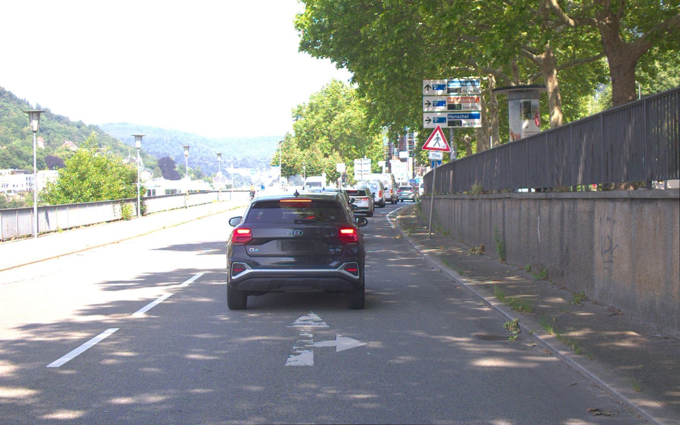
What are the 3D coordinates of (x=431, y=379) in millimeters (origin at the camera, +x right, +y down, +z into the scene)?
(753, 1369, 9762)

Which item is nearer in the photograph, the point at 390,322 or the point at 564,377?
the point at 564,377

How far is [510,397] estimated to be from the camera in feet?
29.2

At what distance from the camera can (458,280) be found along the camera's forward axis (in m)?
20.0

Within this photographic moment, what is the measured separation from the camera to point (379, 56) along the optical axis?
4110 cm

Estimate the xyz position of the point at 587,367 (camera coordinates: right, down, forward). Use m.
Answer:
(2.08, 1.32, 10.11)

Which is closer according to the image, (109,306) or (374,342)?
(374,342)

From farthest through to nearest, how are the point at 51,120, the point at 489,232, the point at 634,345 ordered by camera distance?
the point at 51,120, the point at 489,232, the point at 634,345

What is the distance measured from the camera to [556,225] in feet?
61.5

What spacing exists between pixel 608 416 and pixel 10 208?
31.2 metres

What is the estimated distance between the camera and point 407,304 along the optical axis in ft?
53.3

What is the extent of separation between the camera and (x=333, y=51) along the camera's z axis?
126 feet

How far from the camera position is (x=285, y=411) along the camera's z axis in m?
8.34

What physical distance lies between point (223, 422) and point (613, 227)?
319 inches

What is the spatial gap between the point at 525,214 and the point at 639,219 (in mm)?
8531

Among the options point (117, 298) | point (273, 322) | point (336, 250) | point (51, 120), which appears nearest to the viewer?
point (273, 322)

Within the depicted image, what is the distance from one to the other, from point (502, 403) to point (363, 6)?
30.2 m

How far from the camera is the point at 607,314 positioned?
1387 cm

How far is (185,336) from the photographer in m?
12.6

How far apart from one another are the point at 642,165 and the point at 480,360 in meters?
4.07

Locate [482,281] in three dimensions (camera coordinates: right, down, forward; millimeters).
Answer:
(2275, 1136, 19087)

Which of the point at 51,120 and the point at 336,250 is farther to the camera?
the point at 51,120

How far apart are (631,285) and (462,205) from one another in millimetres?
20571
